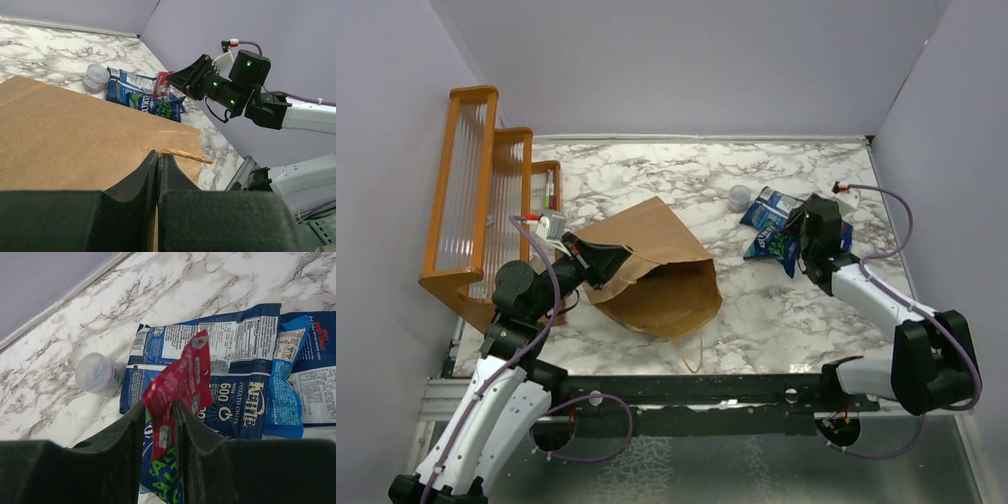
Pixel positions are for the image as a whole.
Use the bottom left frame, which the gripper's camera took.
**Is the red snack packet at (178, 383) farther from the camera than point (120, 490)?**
yes

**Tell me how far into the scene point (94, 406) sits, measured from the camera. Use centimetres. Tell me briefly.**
In this image, the depth of point (94, 406) is roughly 35cm.

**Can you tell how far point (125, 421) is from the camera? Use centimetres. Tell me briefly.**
Along the camera's viewing axis, point (125, 421) is 10cm out.

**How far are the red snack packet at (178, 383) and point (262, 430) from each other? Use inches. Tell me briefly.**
Taking depth into account, the red snack packet at (178, 383) and point (262, 430) are 4in apart.

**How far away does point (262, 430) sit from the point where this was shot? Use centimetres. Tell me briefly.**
Point (262, 430) is at a depth of 19cm.

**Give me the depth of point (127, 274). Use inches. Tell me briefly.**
Point (127, 274) appears at a camera distance of 16in.

